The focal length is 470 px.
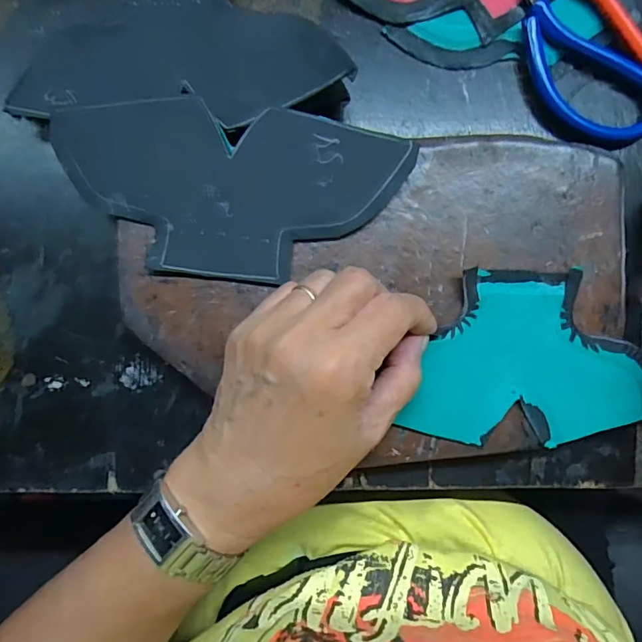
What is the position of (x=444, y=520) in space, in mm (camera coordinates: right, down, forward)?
(76, 121, 286)

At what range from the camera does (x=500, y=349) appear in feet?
0.825

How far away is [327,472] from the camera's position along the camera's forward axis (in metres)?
0.200

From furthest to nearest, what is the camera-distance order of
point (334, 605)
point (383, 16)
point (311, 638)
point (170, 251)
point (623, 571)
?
point (623, 571) > point (383, 16) > point (170, 251) > point (334, 605) > point (311, 638)

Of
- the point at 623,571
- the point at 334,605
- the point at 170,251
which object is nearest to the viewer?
the point at 334,605

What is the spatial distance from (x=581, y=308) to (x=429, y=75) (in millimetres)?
159

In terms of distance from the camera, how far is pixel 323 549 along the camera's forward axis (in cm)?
28.7

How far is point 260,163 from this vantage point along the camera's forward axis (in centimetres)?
24.3

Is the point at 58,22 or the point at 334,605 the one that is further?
the point at 58,22

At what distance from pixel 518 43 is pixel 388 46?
2.99 inches

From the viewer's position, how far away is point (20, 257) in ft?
0.853

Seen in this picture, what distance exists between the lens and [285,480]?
195 mm

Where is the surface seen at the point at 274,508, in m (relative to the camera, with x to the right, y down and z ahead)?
(-0.020, 0.080, 0.201)

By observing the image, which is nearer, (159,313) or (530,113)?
(159,313)

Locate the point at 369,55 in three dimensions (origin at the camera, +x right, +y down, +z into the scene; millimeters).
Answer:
(28, -153, 271)

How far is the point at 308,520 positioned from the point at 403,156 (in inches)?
8.94

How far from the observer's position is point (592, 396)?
0.256 meters

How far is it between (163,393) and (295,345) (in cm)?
11.5

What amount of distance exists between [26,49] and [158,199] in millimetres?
116

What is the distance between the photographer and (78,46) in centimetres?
25.3

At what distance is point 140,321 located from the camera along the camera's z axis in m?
0.244

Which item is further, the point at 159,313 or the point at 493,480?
the point at 493,480

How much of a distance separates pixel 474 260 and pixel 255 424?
146 mm
